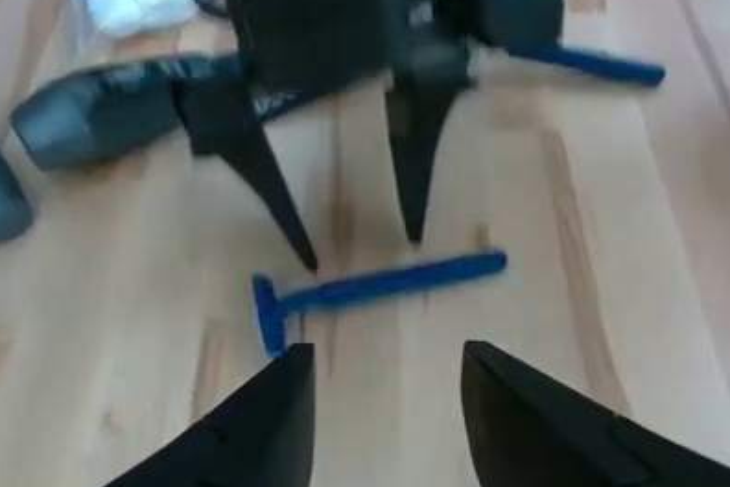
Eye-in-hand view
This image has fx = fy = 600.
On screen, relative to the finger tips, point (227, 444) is lower.
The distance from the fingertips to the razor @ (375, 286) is 16 centimetres.
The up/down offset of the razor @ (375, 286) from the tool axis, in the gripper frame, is 5 centimetres down.
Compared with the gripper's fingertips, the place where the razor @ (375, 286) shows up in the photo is higher.
